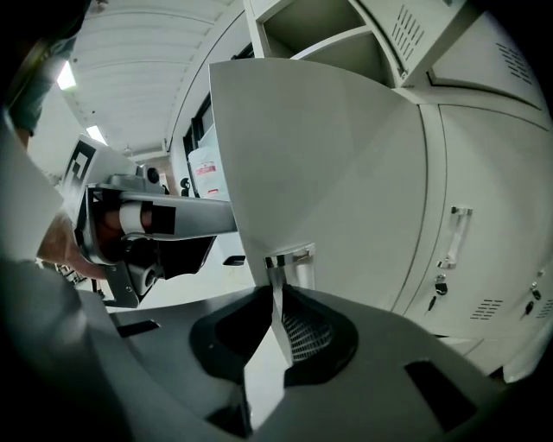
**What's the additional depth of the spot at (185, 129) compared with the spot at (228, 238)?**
Roughly 98 cm.

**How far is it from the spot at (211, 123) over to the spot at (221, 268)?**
Roughly 238 cm.

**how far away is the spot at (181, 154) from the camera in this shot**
Roughly 266 cm.

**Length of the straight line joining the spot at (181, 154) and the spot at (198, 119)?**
Roughly 109 cm.

